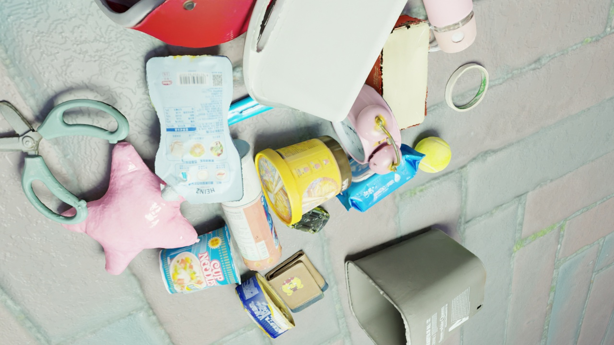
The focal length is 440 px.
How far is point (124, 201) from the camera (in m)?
0.579
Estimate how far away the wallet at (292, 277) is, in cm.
84.3
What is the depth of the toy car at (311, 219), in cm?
76.6
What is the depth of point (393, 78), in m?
0.635
